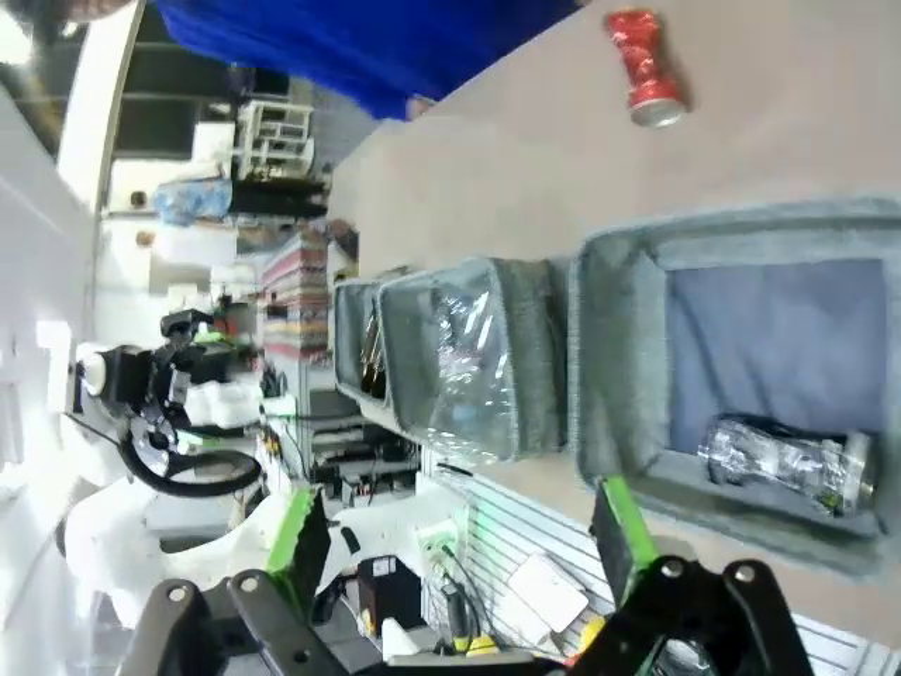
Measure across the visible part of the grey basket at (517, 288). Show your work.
Real size ≈ 21.5 cm
Edge pixels: (464, 263), (487, 460)
Size in pixels = √((487 − 464)² + (460 − 263)²) = 198 px
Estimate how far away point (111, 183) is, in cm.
457.5
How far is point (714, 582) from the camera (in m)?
0.091
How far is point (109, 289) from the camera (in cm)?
470.2
